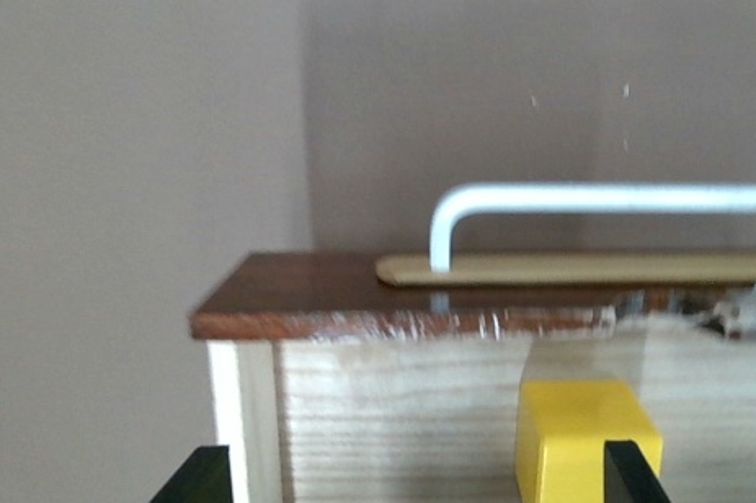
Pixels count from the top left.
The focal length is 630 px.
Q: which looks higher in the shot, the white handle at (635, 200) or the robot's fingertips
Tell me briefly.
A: The white handle at (635, 200) is higher in the shot.
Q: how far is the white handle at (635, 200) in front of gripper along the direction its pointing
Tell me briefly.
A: Approximately 78 millimeters.
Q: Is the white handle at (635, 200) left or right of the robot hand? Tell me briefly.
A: Right, I think.
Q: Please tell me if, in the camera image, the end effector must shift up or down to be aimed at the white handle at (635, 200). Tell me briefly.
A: It's up.
